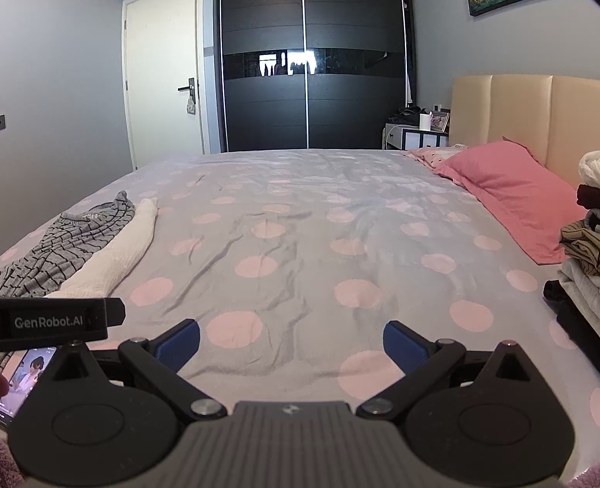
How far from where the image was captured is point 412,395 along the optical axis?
6.0 cm

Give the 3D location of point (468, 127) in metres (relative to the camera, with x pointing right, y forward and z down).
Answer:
(0.974, 1.391, -0.679)

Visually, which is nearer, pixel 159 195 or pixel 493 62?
pixel 159 195

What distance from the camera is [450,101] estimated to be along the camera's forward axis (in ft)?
5.629

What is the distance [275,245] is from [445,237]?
14.38 inches

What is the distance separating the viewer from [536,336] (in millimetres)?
302

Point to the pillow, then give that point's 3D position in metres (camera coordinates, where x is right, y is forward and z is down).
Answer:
[511, 193], at (0.634, 0.698, -0.155)

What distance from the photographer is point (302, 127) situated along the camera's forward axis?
2452mm

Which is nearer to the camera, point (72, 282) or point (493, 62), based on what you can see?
point (72, 282)

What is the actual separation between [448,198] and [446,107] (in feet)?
4.700

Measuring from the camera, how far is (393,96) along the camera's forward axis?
229.1 cm

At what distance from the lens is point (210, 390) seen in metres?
0.269

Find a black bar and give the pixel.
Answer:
(53, 322)

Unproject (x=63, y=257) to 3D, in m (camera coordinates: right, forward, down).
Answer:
(-0.443, 0.415, 0.021)

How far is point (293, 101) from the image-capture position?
2.349 m

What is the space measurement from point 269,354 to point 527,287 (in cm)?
45.5

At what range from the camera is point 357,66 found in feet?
7.201

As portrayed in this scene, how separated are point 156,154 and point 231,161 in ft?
5.340

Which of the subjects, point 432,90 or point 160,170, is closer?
point 160,170
